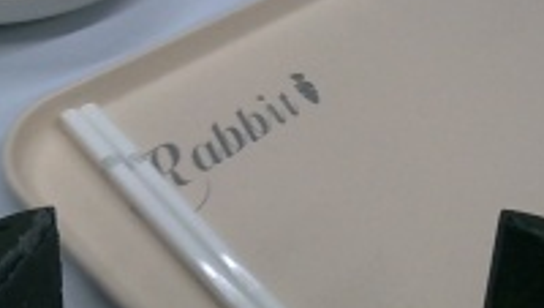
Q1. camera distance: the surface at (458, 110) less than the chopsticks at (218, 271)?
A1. No.

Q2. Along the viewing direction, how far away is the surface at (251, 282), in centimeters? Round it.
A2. 19 cm.

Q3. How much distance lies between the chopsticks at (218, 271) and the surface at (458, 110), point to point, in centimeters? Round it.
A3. 14 cm.

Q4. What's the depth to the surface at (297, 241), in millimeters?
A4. 201 mm.

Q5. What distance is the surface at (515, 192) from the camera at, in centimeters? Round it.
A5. 23 cm.

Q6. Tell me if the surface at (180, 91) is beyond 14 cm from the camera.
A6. Yes.

